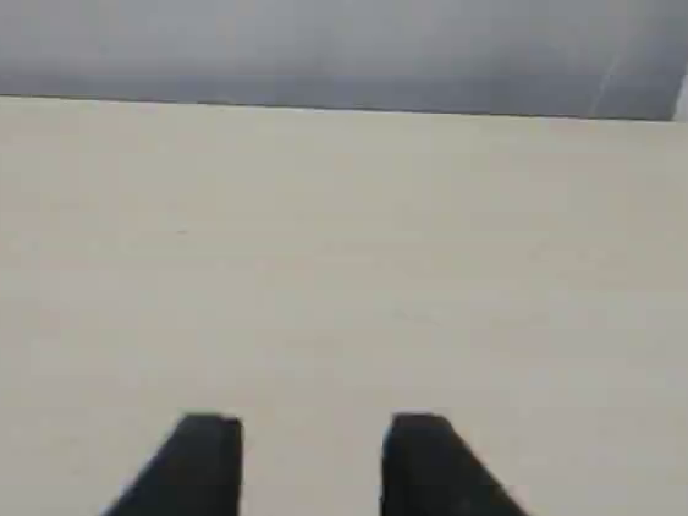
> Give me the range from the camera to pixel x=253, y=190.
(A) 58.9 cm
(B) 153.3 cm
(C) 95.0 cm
(A)
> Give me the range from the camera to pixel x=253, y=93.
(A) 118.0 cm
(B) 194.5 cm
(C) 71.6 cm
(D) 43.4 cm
(C)
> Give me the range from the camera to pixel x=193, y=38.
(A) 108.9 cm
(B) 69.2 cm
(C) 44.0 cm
(B)
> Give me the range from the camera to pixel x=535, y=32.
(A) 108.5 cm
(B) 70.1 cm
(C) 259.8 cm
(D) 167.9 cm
(B)
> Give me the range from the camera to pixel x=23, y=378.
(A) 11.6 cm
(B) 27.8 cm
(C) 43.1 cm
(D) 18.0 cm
(C)
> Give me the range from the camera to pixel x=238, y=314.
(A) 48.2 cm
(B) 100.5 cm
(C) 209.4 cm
(A)
